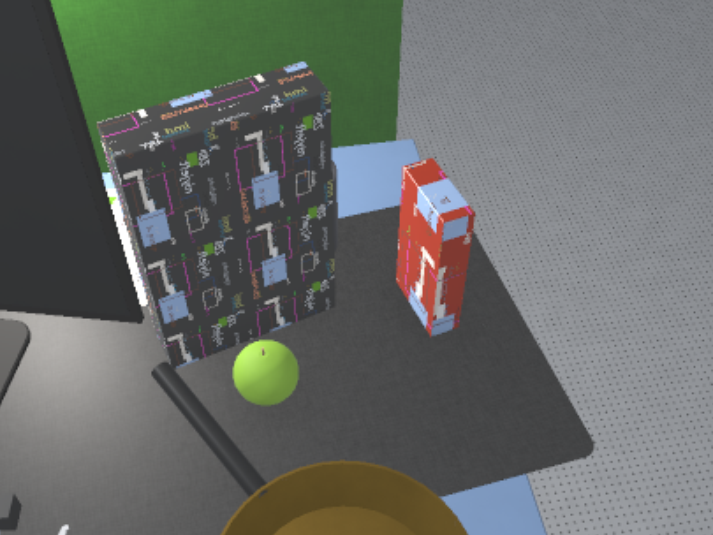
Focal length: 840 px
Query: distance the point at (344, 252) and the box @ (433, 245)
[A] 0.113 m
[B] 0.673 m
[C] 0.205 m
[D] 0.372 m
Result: [C]
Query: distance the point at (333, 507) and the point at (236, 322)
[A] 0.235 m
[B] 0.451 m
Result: [A]
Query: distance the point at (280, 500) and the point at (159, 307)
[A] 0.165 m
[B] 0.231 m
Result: [B]
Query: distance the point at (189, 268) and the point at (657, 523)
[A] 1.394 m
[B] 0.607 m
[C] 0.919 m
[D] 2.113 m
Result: [A]
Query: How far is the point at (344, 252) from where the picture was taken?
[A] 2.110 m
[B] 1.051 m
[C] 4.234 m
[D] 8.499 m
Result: [B]
